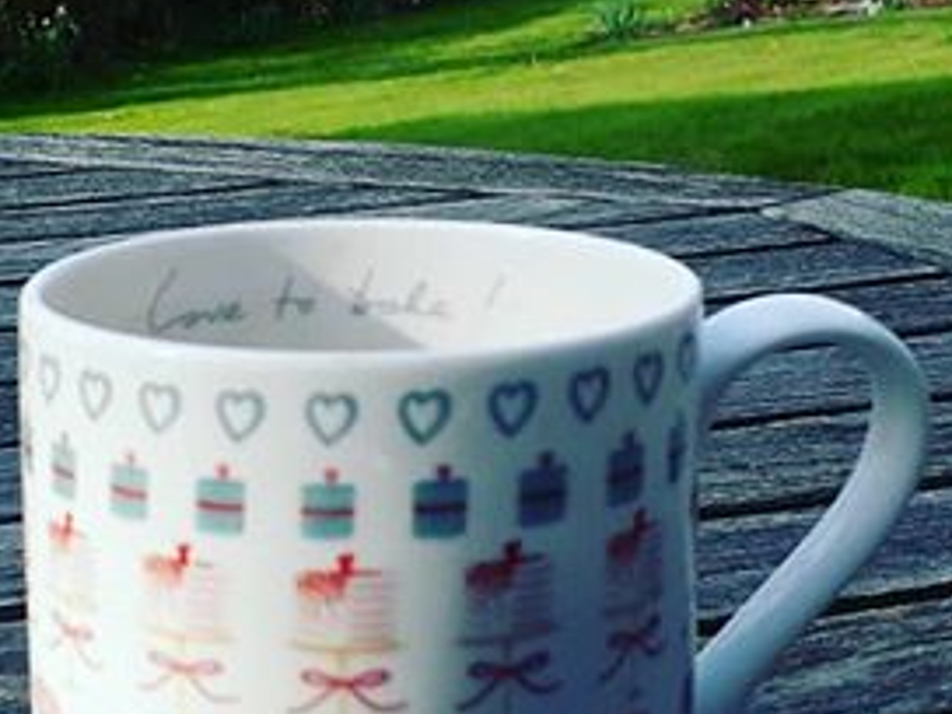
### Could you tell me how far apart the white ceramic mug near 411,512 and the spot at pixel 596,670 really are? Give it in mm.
Approximately 32 millimetres.

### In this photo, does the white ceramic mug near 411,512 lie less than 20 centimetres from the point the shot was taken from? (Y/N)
N.

